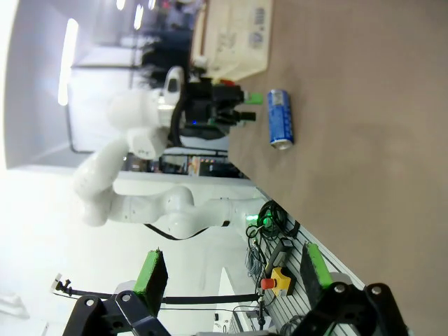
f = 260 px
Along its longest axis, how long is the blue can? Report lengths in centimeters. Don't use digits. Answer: fourteen centimetres
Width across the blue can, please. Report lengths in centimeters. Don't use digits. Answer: five centimetres
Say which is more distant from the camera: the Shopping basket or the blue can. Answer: the Shopping basket
